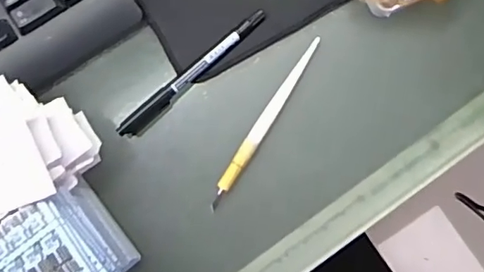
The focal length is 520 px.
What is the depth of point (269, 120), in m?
0.385
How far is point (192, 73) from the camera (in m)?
0.389
